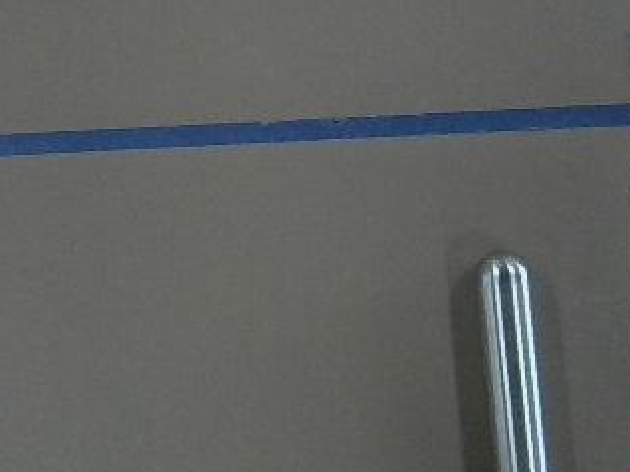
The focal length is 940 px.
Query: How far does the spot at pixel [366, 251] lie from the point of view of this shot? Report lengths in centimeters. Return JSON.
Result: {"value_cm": 41.7}
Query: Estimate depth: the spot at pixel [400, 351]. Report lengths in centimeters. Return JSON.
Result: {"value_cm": 42.3}
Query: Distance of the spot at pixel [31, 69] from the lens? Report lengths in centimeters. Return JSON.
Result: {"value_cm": 40.8}
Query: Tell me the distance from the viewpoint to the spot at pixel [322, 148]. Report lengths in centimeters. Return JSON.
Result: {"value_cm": 41.2}
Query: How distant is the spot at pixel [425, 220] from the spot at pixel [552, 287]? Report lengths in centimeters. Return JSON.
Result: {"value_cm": 6.4}
